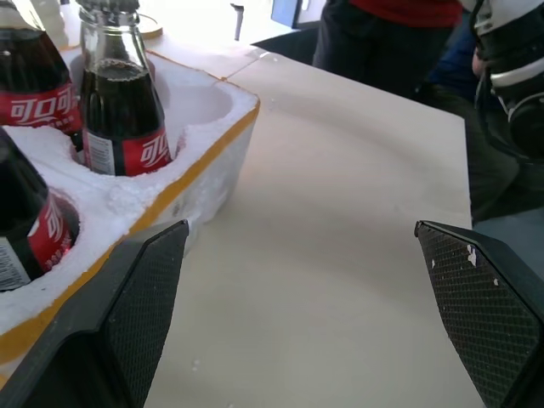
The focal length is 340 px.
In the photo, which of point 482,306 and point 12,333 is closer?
point 482,306

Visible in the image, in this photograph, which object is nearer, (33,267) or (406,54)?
(33,267)

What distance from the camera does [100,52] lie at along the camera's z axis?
17.1 cm

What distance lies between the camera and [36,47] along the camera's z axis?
0.199 m

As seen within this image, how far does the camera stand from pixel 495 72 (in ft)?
0.991

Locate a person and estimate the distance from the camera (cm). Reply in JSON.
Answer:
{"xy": [382, 33], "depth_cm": 83.6}

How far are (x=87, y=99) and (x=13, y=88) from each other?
2.32 inches

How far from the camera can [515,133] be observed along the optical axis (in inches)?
12.07

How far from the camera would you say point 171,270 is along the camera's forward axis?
8.8 cm

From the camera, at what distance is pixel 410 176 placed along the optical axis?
43.3cm

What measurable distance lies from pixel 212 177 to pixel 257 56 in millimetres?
483

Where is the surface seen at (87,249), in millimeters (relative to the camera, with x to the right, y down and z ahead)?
(-83, 20, 150)

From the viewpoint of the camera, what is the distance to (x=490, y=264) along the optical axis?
0.069 meters

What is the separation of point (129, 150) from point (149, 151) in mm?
12

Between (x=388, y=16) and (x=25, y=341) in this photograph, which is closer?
(x=25, y=341)

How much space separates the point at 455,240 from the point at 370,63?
3.010ft

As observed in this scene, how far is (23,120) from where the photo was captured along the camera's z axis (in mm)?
207

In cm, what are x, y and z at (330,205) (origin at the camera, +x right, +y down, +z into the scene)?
(6.2, 0.0, 35.9)
